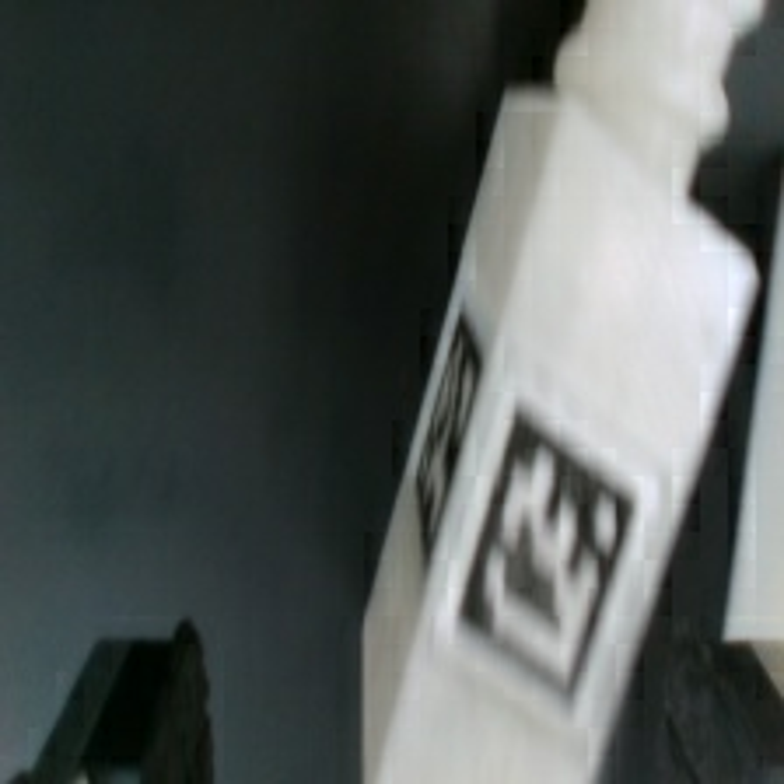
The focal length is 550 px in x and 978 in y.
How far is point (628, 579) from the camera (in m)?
0.081
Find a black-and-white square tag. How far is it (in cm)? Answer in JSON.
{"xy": [554, 526], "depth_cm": 8.0}
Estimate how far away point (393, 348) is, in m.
0.106
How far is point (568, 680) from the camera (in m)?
0.083
